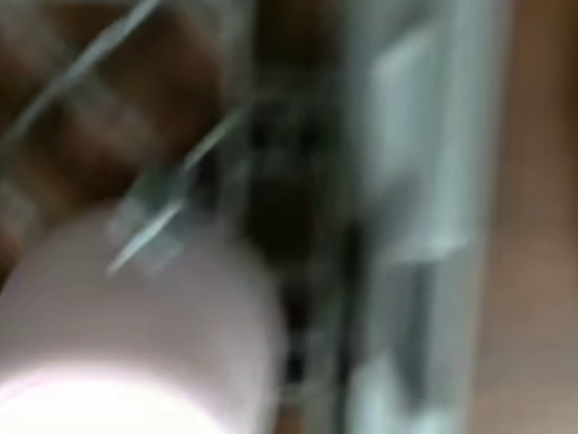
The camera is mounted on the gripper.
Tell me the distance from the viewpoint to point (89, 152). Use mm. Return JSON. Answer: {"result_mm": 234}
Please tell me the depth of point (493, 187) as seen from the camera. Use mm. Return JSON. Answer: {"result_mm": 250}
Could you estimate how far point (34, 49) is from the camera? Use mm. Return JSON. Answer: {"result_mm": 225}
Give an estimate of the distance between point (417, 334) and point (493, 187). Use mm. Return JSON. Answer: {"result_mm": 105}
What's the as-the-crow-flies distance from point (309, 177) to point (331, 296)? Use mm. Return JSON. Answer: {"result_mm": 35}
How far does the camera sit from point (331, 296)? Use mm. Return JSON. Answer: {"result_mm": 236}
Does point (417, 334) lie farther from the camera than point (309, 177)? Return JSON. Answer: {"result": false}
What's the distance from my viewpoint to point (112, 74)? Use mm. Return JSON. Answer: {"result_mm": 229}
